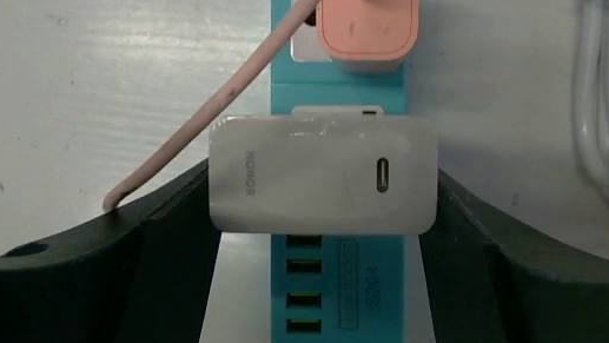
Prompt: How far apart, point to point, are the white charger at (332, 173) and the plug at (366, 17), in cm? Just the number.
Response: 4.4

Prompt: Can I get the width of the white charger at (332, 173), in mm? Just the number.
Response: 28

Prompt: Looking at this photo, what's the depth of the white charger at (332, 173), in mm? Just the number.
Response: 109

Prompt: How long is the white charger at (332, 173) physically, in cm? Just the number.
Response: 5.4

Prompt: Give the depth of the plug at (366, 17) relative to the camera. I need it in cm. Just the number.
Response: 12.4

